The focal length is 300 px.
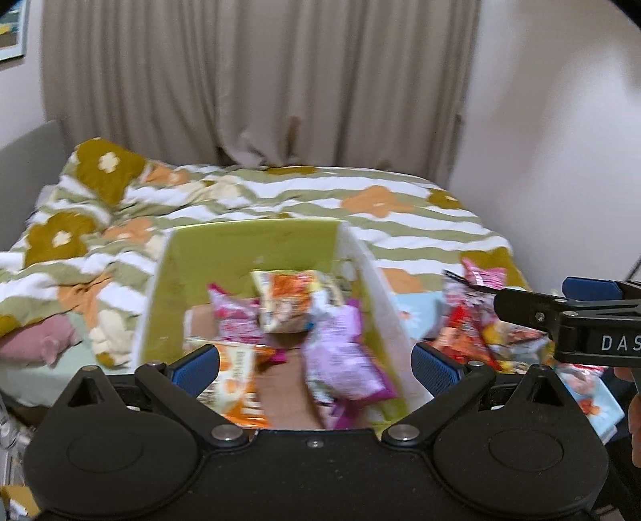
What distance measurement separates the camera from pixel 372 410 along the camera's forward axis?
28.6cm

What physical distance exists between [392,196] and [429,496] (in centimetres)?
119.5

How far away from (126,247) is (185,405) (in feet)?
2.67

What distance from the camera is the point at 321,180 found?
1.15 meters

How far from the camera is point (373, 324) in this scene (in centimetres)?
33.5

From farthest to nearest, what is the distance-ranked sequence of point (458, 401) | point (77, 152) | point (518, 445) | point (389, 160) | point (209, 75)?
point (389, 160) > point (209, 75) > point (77, 152) > point (458, 401) > point (518, 445)

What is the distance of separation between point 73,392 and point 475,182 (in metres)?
1.59

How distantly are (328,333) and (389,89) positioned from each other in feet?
4.48

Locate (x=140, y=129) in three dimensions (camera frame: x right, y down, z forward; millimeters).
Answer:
(-843, -716, 1119)

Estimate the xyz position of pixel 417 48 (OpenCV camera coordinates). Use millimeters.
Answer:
(480, -1100, 1053)

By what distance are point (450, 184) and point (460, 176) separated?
0.10 meters

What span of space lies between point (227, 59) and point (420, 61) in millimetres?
896

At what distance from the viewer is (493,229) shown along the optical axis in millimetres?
1206

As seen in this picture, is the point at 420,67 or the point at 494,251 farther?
the point at 420,67

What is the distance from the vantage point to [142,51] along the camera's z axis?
0.85m

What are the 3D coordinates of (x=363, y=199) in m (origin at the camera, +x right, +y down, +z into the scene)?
(0.180, -0.302, 1.101)

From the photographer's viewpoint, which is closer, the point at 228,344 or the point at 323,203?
the point at 228,344

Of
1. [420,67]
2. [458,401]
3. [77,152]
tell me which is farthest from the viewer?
[420,67]

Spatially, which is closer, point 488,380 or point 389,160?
point 488,380

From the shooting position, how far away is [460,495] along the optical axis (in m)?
0.04

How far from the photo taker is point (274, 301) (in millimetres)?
357

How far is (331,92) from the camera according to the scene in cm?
117.2

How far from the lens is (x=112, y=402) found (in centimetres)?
6.6
